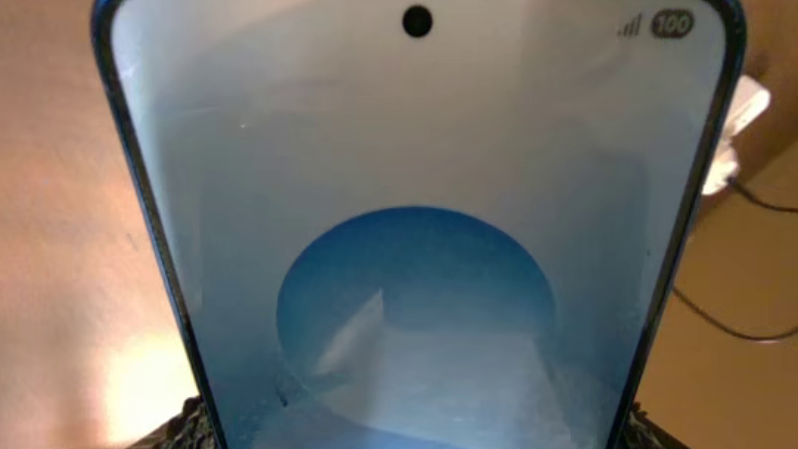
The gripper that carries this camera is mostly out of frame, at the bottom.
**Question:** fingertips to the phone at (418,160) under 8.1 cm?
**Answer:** yes

